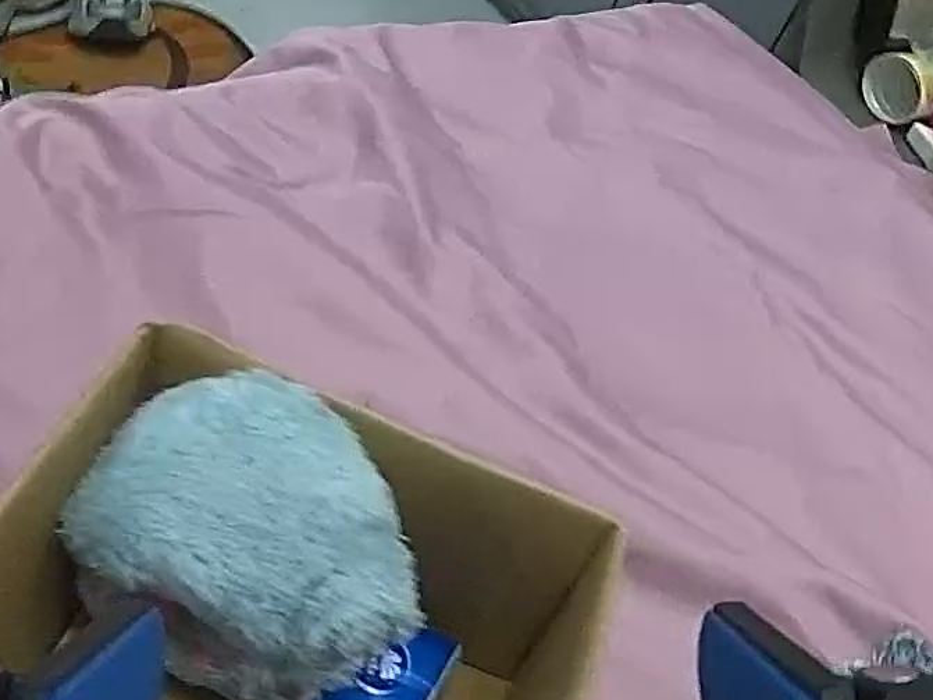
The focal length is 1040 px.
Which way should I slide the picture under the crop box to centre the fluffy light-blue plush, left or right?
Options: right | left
right
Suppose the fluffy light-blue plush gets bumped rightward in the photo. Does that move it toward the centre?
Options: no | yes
yes
